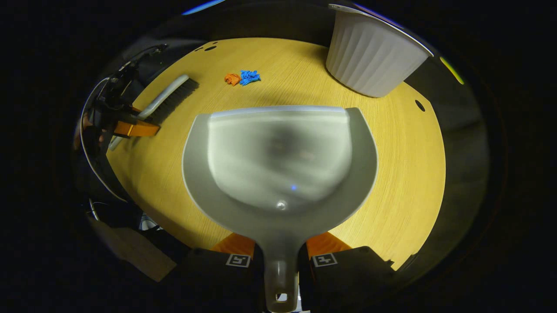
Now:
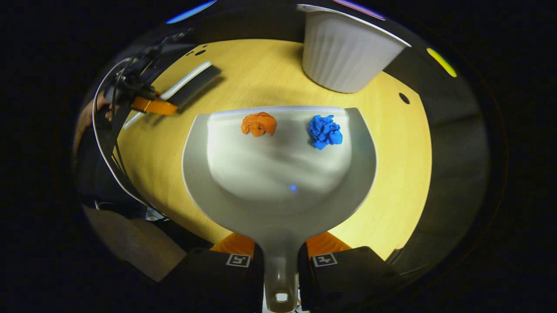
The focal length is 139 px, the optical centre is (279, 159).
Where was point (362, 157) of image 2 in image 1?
moved
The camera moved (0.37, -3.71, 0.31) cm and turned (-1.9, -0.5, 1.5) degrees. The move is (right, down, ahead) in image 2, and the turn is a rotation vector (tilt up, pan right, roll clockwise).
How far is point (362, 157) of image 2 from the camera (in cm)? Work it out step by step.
Same point in image 1: it moved, so can't triangulate
Estimated depth ≈ 14.1 cm
